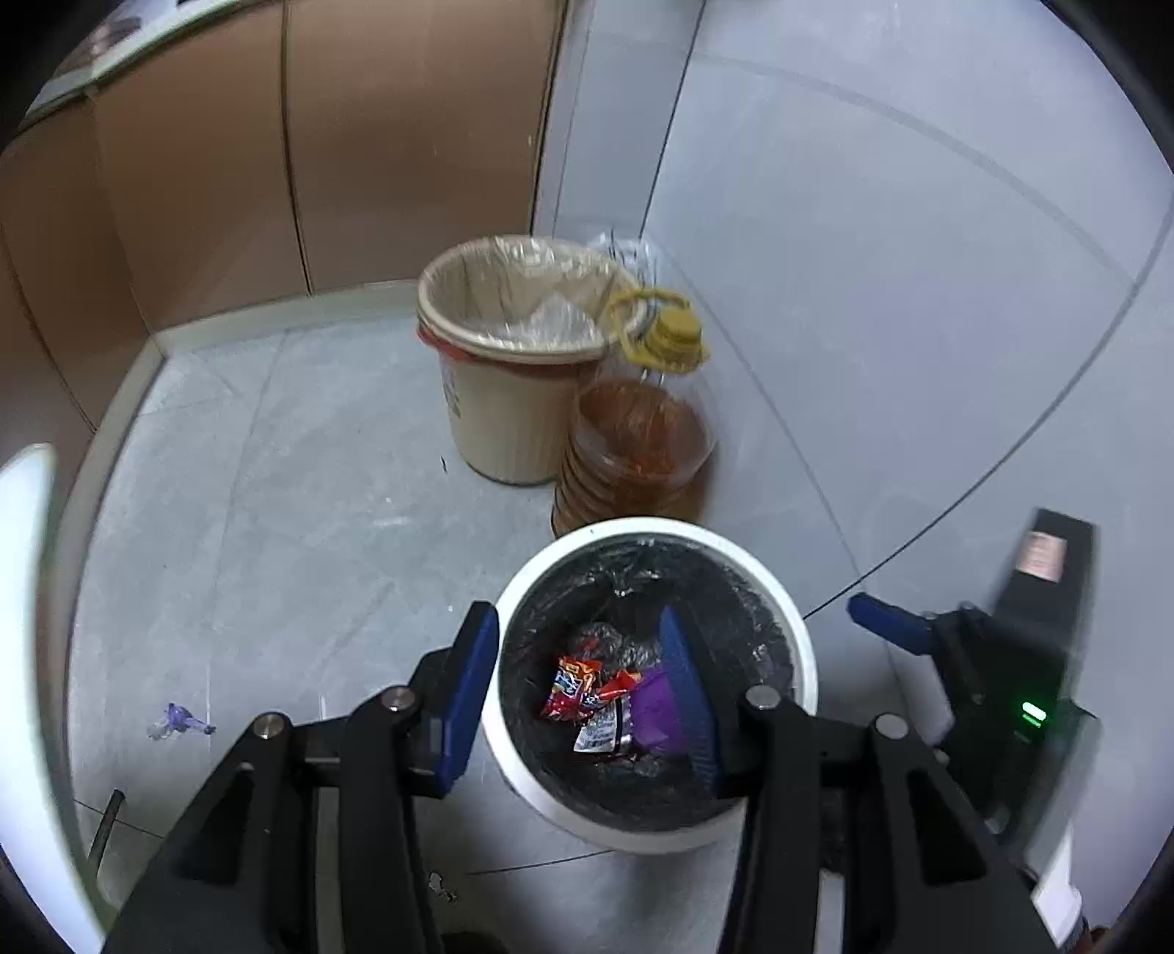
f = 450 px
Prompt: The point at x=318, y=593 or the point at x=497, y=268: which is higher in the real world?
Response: the point at x=497, y=268

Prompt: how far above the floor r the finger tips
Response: 43.2 centimetres

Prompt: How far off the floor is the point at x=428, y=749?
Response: 47.3 centimetres

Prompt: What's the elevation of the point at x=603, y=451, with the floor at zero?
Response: 22.5 centimetres

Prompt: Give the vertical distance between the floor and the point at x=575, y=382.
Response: 23.7 centimetres

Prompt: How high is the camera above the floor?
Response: 55.8 centimetres

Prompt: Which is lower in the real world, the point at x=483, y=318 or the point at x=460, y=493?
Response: the point at x=460, y=493

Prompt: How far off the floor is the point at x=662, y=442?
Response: 22.5 centimetres

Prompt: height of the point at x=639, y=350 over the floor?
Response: 31.9 centimetres

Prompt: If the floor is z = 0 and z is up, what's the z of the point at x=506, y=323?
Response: 18.0 centimetres

